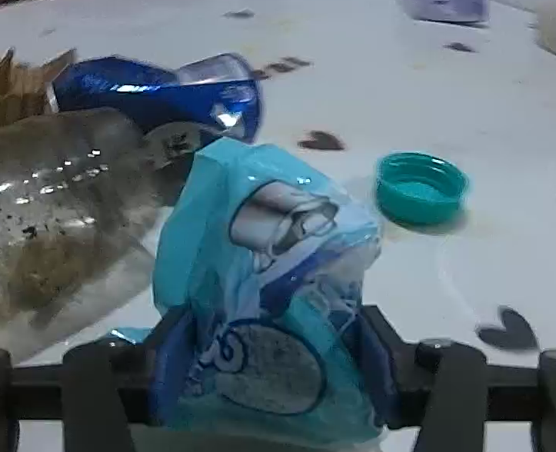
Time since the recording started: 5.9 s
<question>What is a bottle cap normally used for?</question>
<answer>It is normally used to close a bottle and keep its contents from spilling.</answer>
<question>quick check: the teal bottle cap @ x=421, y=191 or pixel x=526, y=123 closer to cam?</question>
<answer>the teal bottle cap @ x=421, y=191</answer>
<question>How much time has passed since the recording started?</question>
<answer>5.9 seconds</answer>
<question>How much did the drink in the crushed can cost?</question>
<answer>The photo can't show what the drink cost.</answer>
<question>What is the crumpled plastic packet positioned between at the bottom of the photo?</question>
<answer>It is between the two dark jaws of the gripper.</answer>
